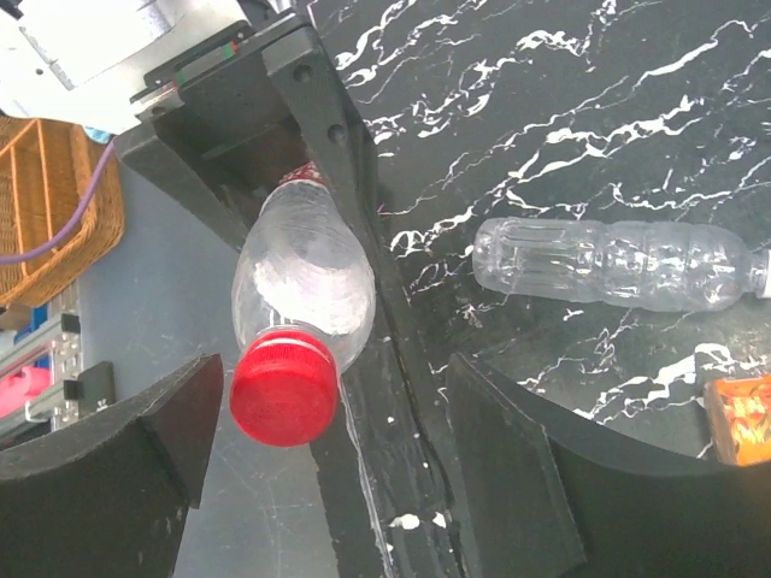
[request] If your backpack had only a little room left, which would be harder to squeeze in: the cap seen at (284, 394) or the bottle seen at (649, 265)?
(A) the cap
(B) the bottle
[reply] B
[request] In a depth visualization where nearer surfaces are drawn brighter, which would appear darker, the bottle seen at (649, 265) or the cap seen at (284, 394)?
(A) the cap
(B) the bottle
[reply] B
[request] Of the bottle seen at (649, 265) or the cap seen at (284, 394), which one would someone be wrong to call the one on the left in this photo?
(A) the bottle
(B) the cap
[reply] A
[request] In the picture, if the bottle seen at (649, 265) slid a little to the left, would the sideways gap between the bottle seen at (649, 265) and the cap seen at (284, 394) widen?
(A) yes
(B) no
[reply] B
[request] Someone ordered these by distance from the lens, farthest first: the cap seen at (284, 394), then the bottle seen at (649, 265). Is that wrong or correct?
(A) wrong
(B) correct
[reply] A
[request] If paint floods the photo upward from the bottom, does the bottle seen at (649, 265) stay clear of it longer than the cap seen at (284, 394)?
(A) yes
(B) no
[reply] A
